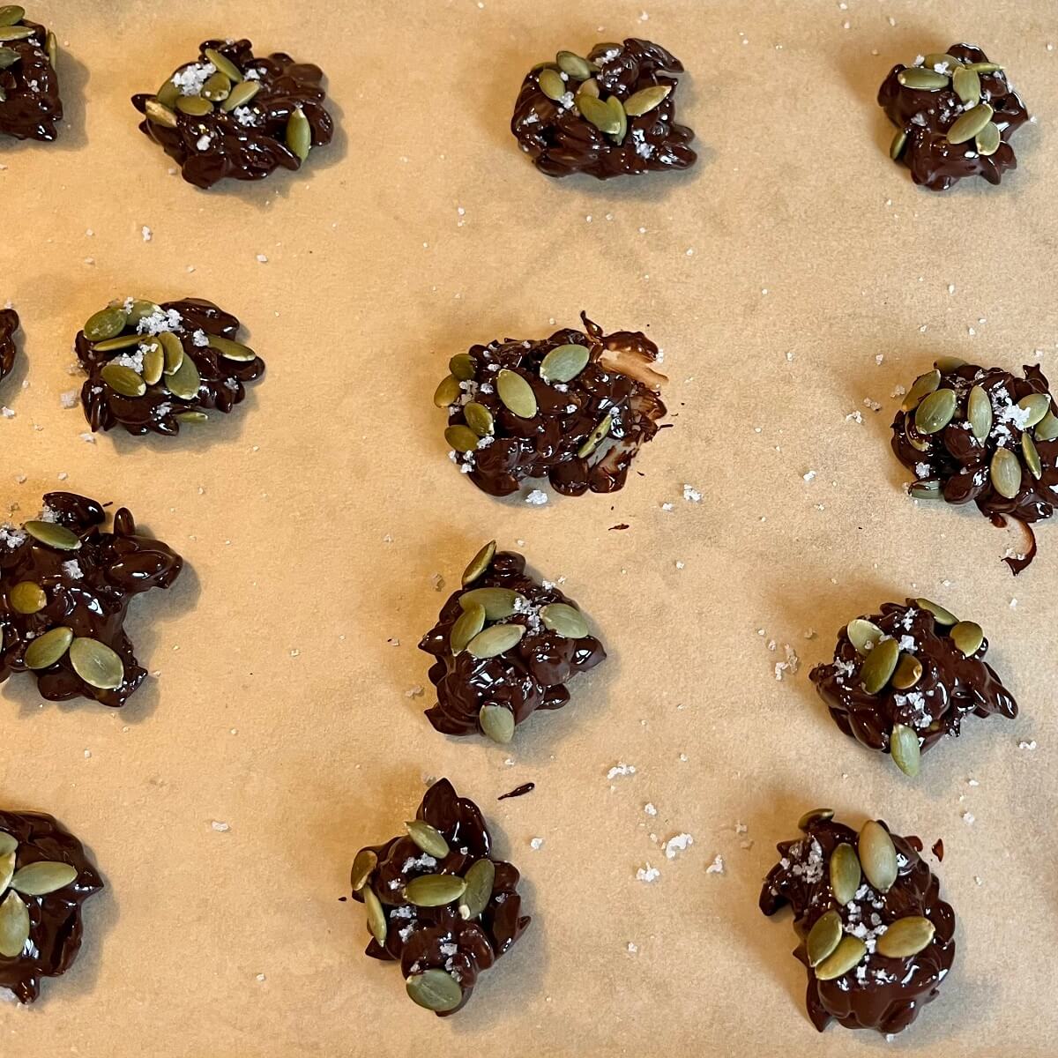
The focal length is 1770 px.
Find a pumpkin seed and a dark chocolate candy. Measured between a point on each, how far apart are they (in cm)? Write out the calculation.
Pumpkin seed: pixel (877, 856), depth ≈ 31.3 cm
Dark chocolate candy: pixel (445, 922), depth ≈ 31.3 cm
Difference in the image plane ≈ 7.7 cm
Depth difference = 31.3 - 31.3 = 0.0 cm
Total distance = √(difference in the image plane² + depth difference²) = √(7.7² + 0.0²) = 7.7 cm
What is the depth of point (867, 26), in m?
0.368
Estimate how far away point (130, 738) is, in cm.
32.7
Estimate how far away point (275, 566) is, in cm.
33.5
